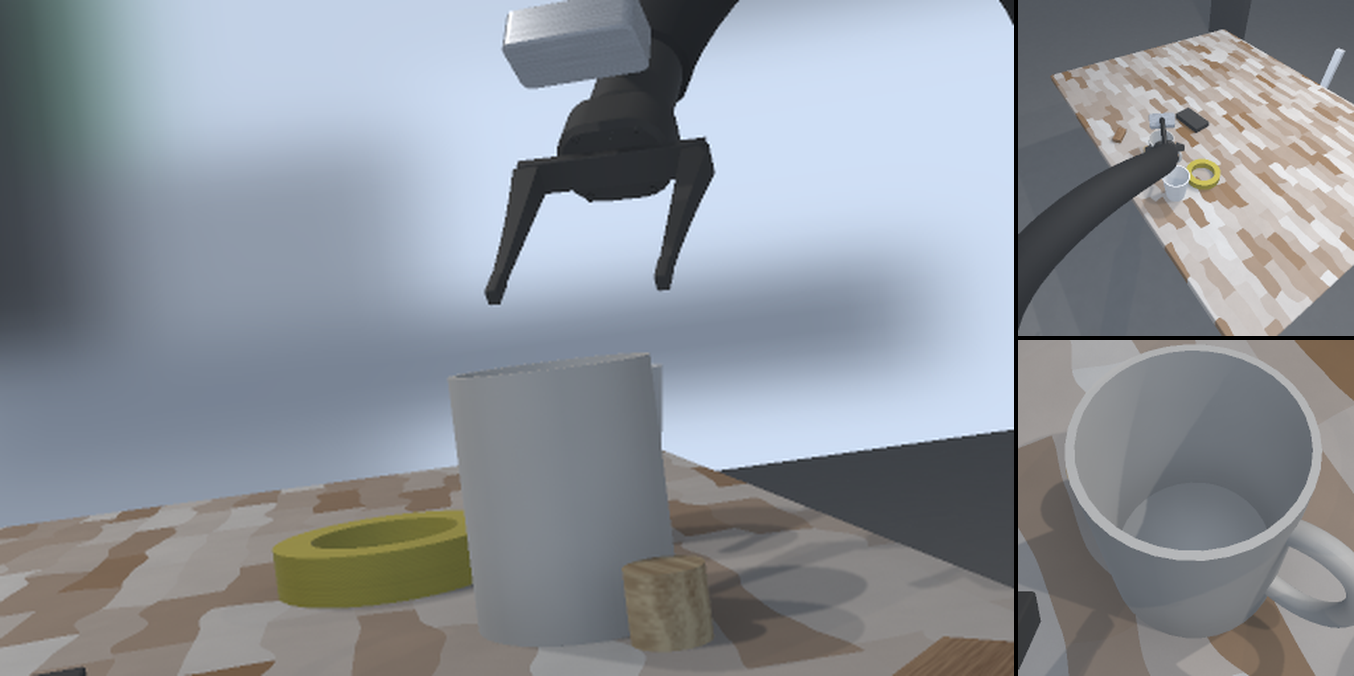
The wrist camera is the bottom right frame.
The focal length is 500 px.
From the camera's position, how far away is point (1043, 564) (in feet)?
0.837

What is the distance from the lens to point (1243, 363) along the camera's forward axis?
7.01 inches

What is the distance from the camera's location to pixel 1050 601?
0.811ft

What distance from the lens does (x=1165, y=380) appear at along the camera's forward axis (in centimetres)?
19.1

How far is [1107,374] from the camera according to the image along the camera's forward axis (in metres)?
0.174

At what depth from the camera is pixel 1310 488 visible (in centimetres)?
15.4

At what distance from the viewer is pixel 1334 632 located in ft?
0.779
